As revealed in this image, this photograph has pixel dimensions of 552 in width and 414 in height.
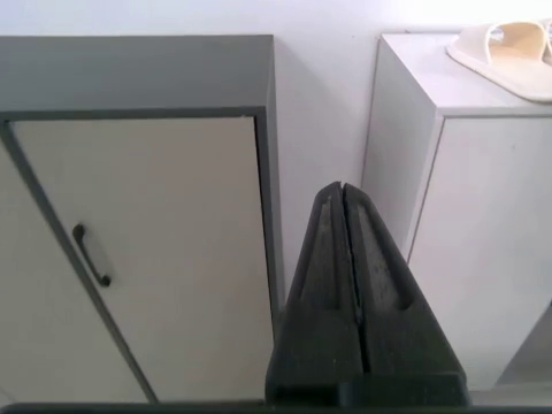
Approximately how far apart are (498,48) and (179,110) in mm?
427

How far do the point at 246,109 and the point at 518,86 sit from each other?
0.30 meters

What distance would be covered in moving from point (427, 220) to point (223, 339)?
15.60 inches

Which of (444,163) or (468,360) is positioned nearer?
(444,163)

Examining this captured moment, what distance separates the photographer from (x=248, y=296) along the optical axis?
1.891 ft

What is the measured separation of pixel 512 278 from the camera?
544 mm

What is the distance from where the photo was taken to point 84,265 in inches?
20.92

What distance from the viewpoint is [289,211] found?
2.794 ft

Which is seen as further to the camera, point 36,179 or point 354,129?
point 354,129

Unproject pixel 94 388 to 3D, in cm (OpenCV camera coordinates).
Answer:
(-34.8, 35.1, 75.3)

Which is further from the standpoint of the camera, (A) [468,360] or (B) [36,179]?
(A) [468,360]

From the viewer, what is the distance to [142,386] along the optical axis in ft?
2.48

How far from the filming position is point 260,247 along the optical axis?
1.676 feet

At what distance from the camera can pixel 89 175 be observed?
1.446ft

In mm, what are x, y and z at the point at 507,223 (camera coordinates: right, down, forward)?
(312, 22, 476)

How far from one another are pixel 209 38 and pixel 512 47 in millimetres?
432

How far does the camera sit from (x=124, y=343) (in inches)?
25.75

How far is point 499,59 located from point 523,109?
0.368 feet

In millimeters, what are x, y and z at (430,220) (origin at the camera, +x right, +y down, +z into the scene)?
(205, 18, 479)

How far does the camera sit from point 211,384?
2.471 ft

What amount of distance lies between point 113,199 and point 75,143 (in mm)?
76
